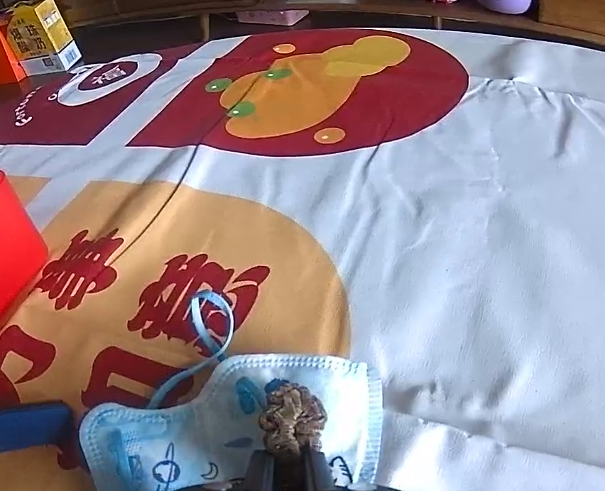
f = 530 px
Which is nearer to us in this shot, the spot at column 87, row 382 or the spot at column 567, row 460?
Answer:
The spot at column 567, row 460
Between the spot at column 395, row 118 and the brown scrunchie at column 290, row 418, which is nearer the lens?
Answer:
The brown scrunchie at column 290, row 418
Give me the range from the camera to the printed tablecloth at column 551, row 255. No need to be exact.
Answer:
234mm
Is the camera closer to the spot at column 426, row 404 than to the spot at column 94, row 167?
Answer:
Yes
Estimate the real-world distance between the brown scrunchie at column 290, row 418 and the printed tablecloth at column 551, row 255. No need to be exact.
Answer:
159mm
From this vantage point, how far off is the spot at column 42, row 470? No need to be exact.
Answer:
183mm
